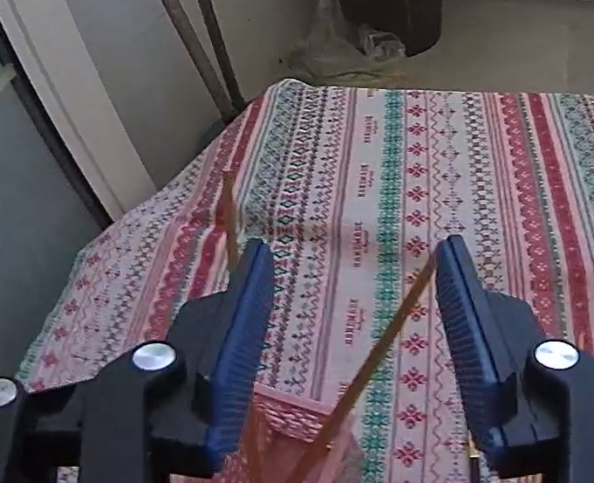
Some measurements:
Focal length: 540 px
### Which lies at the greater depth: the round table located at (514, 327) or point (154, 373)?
not found

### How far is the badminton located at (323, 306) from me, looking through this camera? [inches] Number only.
not visible

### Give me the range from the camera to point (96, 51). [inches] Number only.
24.0

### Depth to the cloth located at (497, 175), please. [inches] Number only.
17.9

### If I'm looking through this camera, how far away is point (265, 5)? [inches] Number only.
37.8

